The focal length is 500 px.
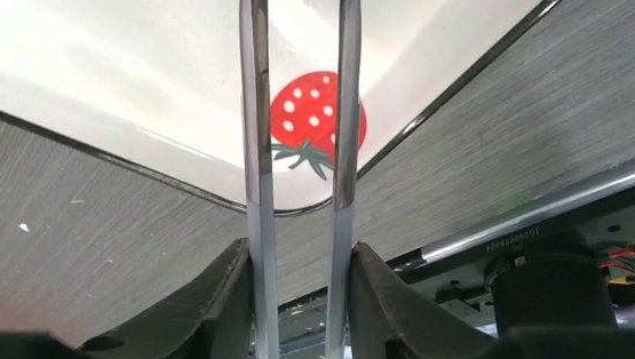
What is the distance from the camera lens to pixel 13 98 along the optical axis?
0.731 ft

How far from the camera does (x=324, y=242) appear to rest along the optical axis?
1.046 feet

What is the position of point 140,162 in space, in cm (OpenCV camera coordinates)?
(-8.8, -0.8, 24.5)

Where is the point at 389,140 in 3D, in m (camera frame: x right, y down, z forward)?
(0.031, -0.017, 0.213)

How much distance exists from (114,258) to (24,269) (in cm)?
9.1

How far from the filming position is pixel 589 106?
212 mm

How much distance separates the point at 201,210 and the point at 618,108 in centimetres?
22.4

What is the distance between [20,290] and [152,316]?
0.422 metres

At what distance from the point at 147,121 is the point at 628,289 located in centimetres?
30.2

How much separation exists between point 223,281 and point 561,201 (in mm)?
218

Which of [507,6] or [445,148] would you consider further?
[445,148]

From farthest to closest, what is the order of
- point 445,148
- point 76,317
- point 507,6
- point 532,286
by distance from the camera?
1. point 76,317
2. point 532,286
3. point 445,148
4. point 507,6

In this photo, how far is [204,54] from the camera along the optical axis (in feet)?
0.667

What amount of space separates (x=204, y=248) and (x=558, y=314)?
220 mm

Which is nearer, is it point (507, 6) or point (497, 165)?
point (507, 6)

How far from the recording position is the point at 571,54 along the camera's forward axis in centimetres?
19.3

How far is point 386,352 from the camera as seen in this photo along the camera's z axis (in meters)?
0.068

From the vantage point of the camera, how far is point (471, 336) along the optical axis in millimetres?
76

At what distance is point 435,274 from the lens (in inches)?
12.82

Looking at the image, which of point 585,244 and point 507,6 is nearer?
point 507,6

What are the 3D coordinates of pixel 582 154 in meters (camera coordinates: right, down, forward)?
(0.125, -0.012, 0.235)

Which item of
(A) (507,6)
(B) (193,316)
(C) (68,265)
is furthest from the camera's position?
(C) (68,265)

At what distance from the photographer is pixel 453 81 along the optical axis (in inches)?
7.29
